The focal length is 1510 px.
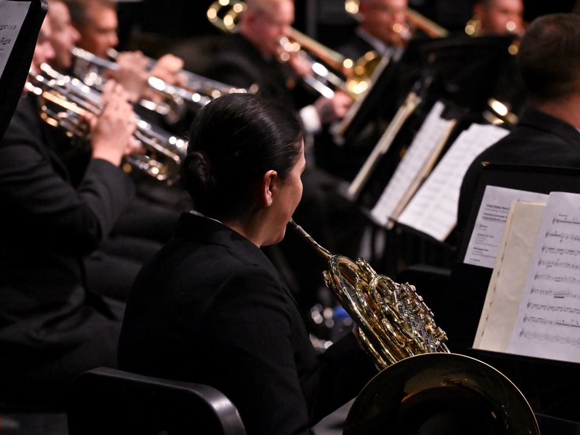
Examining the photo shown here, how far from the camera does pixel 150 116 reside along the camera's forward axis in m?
7.13

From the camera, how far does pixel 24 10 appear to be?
10.3 ft

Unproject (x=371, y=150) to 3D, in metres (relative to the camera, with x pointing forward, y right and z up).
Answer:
(9.58, 0.51, 0.43)

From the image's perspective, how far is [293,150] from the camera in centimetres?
301

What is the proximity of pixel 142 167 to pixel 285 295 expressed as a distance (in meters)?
2.82

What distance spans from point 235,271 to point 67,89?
2.63 metres

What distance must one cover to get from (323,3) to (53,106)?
7.63 metres

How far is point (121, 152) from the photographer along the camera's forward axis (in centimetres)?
481

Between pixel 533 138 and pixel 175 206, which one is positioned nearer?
pixel 533 138

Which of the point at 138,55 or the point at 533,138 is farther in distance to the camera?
the point at 138,55

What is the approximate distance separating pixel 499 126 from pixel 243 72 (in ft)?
12.1

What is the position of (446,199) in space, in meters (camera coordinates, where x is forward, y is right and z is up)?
(5.19, 0.54, 0.06)

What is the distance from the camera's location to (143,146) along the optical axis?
575cm

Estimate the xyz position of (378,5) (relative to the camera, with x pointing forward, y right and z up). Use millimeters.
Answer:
(10504, 619, 1474)

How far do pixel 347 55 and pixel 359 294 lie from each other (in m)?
7.28

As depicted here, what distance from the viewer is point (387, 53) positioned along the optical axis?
31.5 feet

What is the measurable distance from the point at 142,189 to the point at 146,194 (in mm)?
34

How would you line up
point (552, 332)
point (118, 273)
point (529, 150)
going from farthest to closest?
point (118, 273)
point (529, 150)
point (552, 332)

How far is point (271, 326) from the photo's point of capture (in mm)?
2680

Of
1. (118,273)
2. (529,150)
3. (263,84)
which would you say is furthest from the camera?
(263,84)

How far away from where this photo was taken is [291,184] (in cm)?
305

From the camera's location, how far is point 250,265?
275 cm
